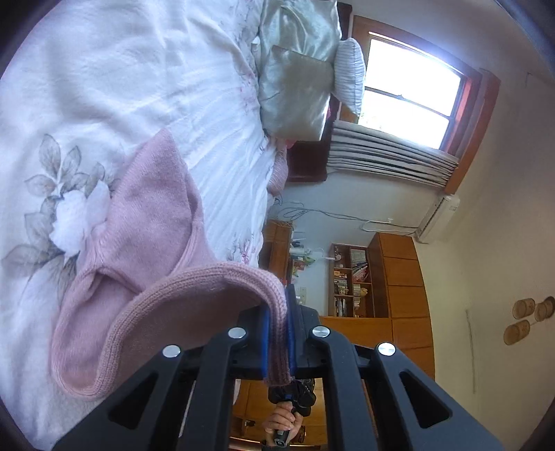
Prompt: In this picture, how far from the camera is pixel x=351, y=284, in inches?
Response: 108 in or so.

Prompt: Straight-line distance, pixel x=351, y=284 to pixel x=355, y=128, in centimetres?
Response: Roughly 199 cm.

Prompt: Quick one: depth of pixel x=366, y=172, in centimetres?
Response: About 208 cm.

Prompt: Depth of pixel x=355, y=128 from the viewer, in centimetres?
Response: Somewhere near 161 cm.

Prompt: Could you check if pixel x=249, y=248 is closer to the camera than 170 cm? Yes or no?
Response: Yes

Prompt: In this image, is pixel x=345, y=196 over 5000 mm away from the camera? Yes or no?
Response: No

